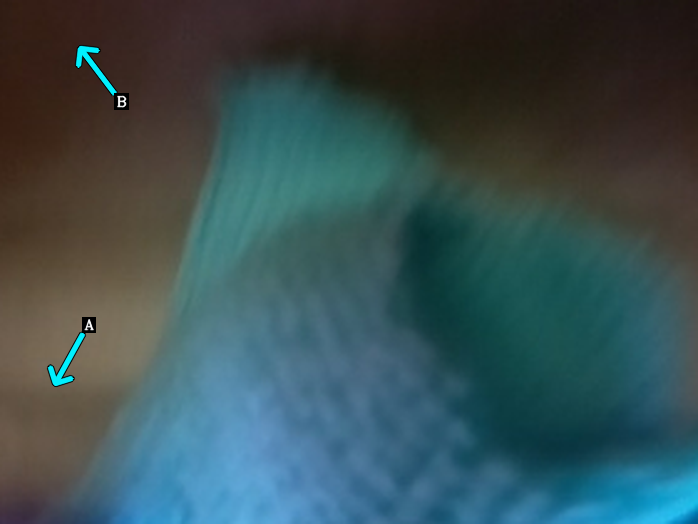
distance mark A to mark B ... 4.5 cm.
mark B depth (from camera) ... 10.9 cm.
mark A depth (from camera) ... 10.7 cm.
